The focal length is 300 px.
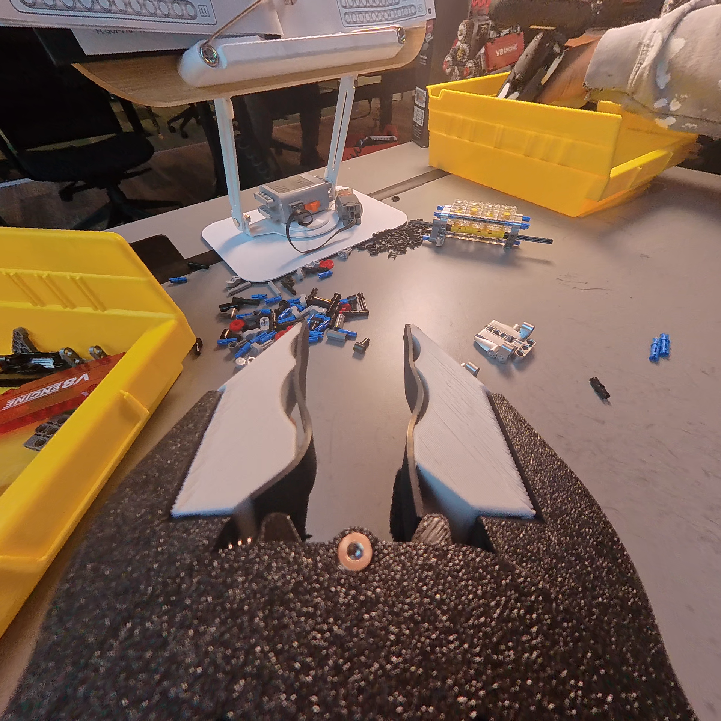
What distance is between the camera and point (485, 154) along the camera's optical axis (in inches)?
16.74

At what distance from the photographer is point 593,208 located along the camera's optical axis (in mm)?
378

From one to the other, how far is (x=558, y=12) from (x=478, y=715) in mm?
599

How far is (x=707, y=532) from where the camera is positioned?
154 mm

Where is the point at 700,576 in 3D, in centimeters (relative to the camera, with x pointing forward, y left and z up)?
(14.2, -16.0, -10.1)

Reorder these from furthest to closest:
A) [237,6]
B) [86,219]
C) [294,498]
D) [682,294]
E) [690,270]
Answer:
[86,219]
[690,270]
[682,294]
[237,6]
[294,498]

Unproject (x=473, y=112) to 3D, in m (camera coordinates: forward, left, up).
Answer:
(0.408, -0.153, 0.334)

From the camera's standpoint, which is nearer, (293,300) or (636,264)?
(293,300)

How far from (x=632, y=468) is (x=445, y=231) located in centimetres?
27.5

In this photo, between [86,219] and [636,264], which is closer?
[636,264]

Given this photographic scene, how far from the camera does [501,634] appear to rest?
1.70 inches

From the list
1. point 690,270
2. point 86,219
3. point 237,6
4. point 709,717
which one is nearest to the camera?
point 709,717

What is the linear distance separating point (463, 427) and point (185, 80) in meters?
0.278

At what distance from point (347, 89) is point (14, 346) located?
38.6cm

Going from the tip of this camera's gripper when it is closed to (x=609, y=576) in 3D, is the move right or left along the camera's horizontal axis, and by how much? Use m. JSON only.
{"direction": "right", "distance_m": 0.043}

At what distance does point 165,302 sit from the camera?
0.193 metres

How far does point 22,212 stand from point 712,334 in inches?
132.46

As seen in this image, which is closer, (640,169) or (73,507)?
(73,507)

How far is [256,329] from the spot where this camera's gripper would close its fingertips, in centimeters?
13.5

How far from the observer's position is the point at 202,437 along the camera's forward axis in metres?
0.079

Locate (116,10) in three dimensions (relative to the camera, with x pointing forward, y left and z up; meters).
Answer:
(0.155, 0.126, 0.180)

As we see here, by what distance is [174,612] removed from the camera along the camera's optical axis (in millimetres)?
45

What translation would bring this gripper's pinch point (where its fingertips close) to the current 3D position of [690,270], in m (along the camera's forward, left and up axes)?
(0.148, -0.328, 0.075)

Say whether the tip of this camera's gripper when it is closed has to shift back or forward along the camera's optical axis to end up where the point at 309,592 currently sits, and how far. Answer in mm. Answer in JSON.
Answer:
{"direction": "back", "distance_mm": 105}

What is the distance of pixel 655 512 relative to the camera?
161 mm

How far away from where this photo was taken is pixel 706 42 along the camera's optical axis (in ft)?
1.011

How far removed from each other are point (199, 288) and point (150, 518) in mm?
295
